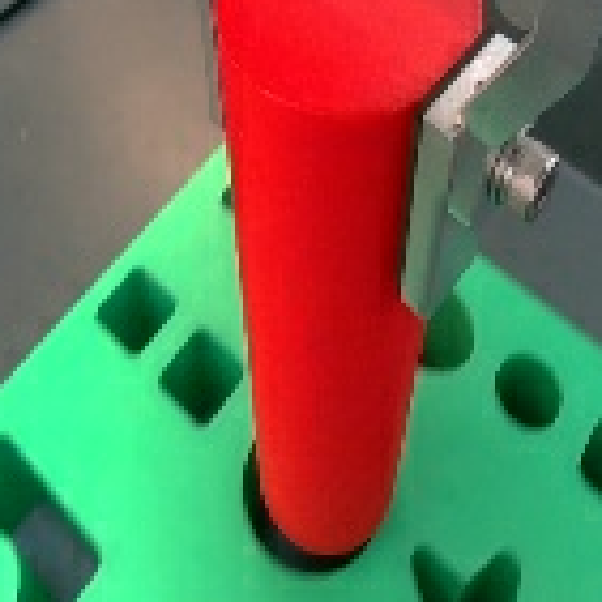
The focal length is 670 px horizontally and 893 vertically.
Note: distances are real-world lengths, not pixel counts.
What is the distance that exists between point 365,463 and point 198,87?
289 mm

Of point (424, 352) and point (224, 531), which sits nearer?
point (224, 531)

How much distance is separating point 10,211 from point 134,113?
87 mm

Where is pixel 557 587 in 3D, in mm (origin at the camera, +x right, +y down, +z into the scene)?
(90, 76, 233)

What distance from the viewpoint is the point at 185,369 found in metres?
0.287

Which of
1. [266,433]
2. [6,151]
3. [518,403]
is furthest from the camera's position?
[6,151]

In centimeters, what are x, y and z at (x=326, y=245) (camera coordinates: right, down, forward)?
(0.5, -0.8, 13.0)

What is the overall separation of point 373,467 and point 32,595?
0.142 metres

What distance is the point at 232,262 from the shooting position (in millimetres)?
296

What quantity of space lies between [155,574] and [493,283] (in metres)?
0.166

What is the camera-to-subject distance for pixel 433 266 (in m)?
0.128

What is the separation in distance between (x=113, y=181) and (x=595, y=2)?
334mm

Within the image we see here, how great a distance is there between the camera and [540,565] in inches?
9.32

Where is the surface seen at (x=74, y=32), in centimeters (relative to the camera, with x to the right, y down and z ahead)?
(-15.4, -13.7, 45.2)

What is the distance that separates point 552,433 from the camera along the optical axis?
259 millimetres

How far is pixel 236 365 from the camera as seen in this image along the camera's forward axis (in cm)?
27.9

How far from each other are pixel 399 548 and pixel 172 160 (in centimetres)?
23.4

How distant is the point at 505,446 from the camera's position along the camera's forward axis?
25.7cm

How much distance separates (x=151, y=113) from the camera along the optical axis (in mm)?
416

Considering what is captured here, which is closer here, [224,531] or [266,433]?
[266,433]

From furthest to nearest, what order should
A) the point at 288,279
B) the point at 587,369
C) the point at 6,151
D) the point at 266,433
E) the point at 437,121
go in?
1. the point at 6,151
2. the point at 587,369
3. the point at 266,433
4. the point at 288,279
5. the point at 437,121

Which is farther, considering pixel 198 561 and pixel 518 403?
pixel 518 403

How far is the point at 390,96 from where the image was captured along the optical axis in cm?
11.3
